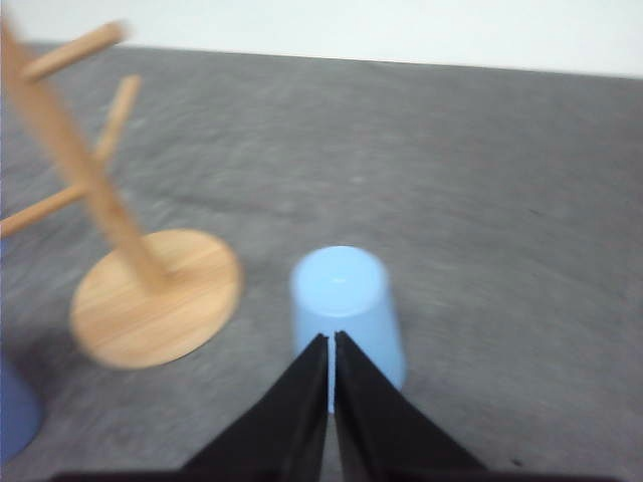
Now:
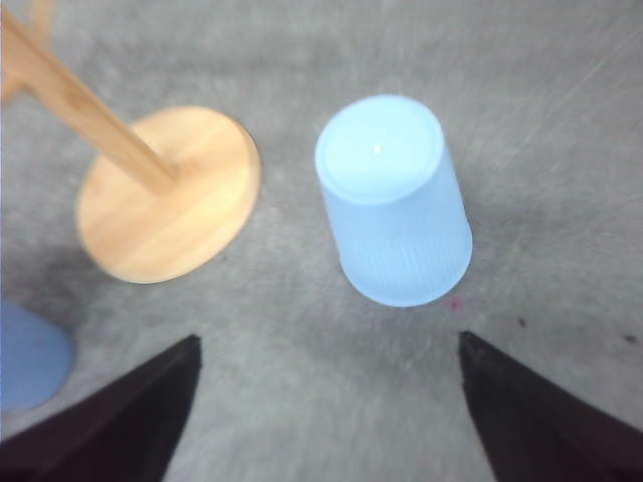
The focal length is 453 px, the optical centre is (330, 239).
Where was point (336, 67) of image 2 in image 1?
[313, 220]
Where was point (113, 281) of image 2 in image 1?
[91, 364]
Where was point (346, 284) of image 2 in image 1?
hidden
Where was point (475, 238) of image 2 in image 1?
[407, 367]
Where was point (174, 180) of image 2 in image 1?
[166, 285]
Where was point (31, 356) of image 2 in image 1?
[9, 417]
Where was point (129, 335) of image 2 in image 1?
[95, 414]
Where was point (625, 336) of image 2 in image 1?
[513, 461]
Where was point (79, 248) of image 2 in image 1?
[67, 330]
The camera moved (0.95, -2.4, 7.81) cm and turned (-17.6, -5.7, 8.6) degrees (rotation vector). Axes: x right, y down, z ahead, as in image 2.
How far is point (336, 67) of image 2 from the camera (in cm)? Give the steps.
Same point in image 1: (313, 220)
Lens distortion: small
Corrected for the turn = (313, 220) rotated by (17.6, 5.7, -8.6) degrees = (345, 74)
Disparity in x = 345 − 336 = 9 px, too small to triangulate
Estimated depth ≈ 37.0 cm
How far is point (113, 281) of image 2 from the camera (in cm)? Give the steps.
Same point in image 1: (91, 364)
Lens distortion: small
Corrected for the turn = (91, 364) rotated by (17.6, 5.7, -8.6) degrees = (164, 248)
Disparity in x = 164 − 113 = 51 px
Pixels from centre = 164 − 330 = -166 px
Depth = (focal length × move right − pixels from centre × move ahead) / disparity = (453 × 0.95 − (-166) × 7.81) / 51 = (430.35 − (-1296.46)) / 51 = 1726.81 / 51 = 33.9 cm
